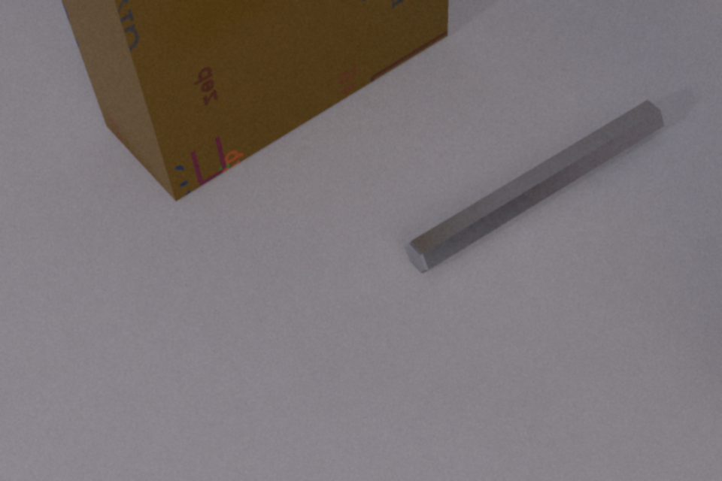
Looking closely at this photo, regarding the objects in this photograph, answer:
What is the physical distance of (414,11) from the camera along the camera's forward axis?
0.28 metres

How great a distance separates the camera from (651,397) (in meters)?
0.23

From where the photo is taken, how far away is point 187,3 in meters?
0.23

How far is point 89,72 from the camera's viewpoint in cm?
26.8

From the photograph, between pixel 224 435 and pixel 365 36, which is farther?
pixel 365 36

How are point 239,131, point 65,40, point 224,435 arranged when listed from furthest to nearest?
point 65,40, point 239,131, point 224,435

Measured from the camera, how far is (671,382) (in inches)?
9.07

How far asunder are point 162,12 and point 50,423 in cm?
9.6

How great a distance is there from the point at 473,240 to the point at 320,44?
0.07 m

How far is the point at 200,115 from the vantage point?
0.25 m

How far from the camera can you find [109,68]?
0.25 metres

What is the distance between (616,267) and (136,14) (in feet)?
0.42

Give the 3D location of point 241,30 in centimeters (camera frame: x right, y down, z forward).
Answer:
(-2.9, -5.0, 24.5)

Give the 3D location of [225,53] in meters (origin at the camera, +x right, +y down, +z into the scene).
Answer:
(-0.033, -0.045, 0.246)

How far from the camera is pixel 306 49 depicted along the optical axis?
0.26 metres

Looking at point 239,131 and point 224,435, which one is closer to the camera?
point 224,435

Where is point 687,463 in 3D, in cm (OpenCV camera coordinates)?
(7.0, 4.8, 21.9)

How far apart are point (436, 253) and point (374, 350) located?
0.093ft

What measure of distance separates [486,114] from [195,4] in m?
0.09

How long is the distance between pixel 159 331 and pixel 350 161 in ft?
0.23

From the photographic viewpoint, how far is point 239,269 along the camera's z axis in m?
0.26

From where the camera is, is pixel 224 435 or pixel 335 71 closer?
pixel 224 435

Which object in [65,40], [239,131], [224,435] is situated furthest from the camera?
[65,40]
